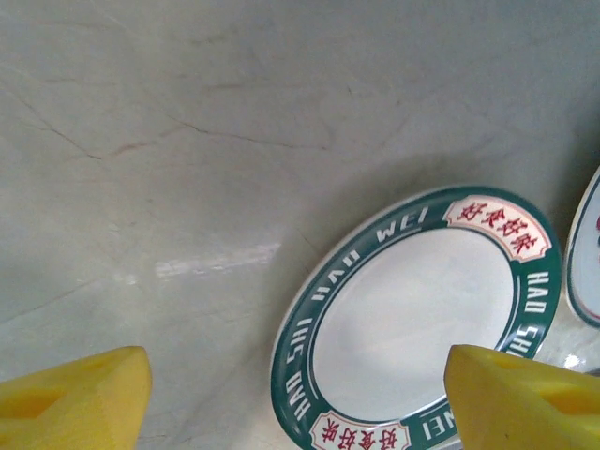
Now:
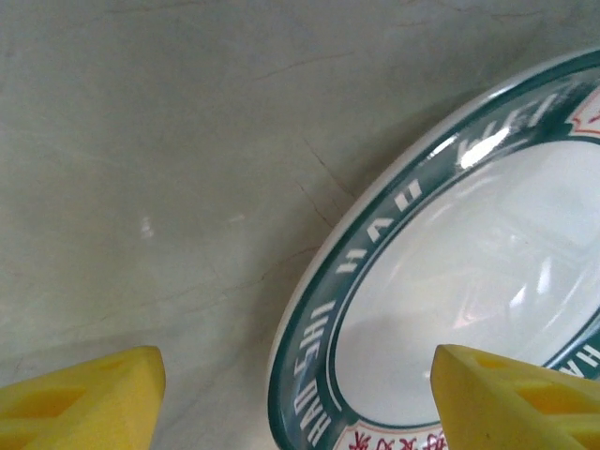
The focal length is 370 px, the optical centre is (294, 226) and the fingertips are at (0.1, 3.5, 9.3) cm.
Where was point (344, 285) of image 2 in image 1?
[317, 308]
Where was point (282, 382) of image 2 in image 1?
[280, 366]
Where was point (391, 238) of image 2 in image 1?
[345, 282]
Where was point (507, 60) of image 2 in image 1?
[406, 185]
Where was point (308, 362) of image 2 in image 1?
[296, 357]
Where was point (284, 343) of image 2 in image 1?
[281, 341]
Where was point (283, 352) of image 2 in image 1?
[281, 347]
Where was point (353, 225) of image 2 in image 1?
[320, 273]
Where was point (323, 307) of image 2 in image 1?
[305, 320]
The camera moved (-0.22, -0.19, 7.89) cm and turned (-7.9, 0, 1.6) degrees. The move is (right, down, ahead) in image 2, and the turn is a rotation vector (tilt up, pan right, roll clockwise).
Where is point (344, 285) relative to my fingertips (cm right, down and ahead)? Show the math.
Match in image 1: (317, 308)
Lens distortion: small
With the camera's turn undone = (317, 308) rotated by (7.9, 0, -1.6) degrees = (318, 255)
Disparity in y = 255 - 285 = -30 px
Pixels from centre = 255 - 226 = 29 px
Depth = (focal length × move down - pixels from centre × move ahead) / disparity = (370 × (-0.19) - 29 × 7.89) / (-30) = (-70.3 - 228.81) / (-30) = -299.11 / (-30) = 10.0 cm
Right of the camera = (x - centre x) × depth / focal length = (344 - 294) × 10.0 / 370 = 1.4 cm
Down from the camera = (y - centre y) × depth / focal length = (285 - 226) × 10.0 / 370 = 1.6 cm
From the fingertips = (right, down, depth) - fingertips = (1.4, 1.6, 10.0) - (0.1, 3.5, 9.3) = (1.3, -1.9, 0.7) cm
Between the fingers? maybe
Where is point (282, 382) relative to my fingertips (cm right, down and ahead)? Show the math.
Match in image 1: (280, 366)
Lens distortion: small
With the camera's turn undone = (280, 366) rotated by (7.9, 0, -1.6) degrees = (284, 311)
Disparity in y = 311 - 382 = -71 px
Pixels from centre = 311 - 226 = 85 px
Depth = (focal length × move down - pixels from centre × move ahead) / disparity = (370 × (-0.19) - 85 × 7.89) / (-71) = (-70.3 - 670.65) / (-71) = -740.95 / (-71) = 10.4 cm
Right of the camera = (x - centre x) × depth / focal length = (282 - 294) × 10.4 / 370 = -0.3 cm
Down from the camera = (y - centre y) × depth / focal length = (382 - 226) × 10.4 / 370 = 4.4 cm
From the fingertips = (right, down, depth) - fingertips = (-0.3, 4.4, 10.4) - (0.1, 3.5, 9.3) = (-0.4, 0.9, 1.1) cm
Between the fingers? maybe
